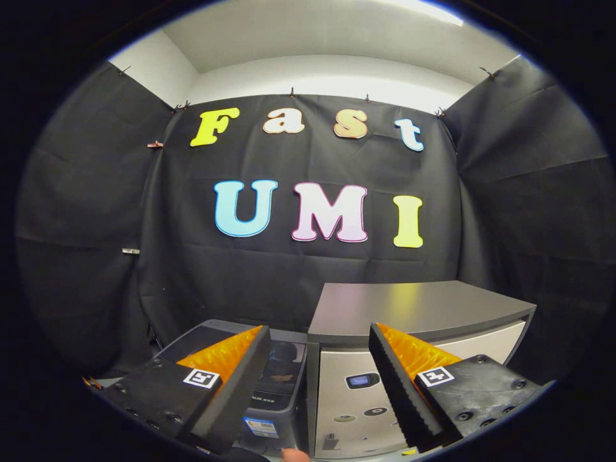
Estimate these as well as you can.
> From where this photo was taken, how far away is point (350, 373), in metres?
0.216
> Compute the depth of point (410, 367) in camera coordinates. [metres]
0.072
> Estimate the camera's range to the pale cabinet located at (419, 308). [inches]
11.4
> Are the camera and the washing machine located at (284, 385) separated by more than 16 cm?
Yes
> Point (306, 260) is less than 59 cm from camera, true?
No
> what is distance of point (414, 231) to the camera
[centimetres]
97.3
